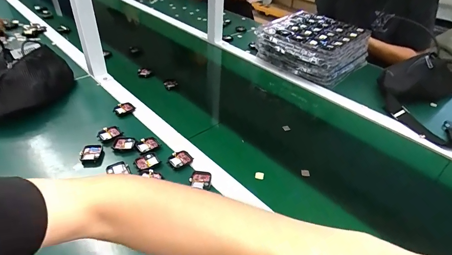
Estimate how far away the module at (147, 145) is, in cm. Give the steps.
Opposite edges: (136, 148), (158, 141)
Actual size ≈ 4.7 cm
Apparent size = sqrt((158 - 136)^2 + (148 - 141)^2) = 23 px
Focal length ≈ 290 px
Depth = focal length * actual size / apparent size = 290 * 4.7 / 23 = 59.3 cm
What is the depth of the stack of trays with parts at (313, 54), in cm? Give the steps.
Opposite edges: (255, 31), (367, 64)
Actual size ≈ 36.8 cm
Apparent size = sqrt((367 - 255)^2 + (64 - 31)^2) = 117 px
Depth = focal length * actual size / apparent size = 290 * 36.8 / 117 = 91.2 cm
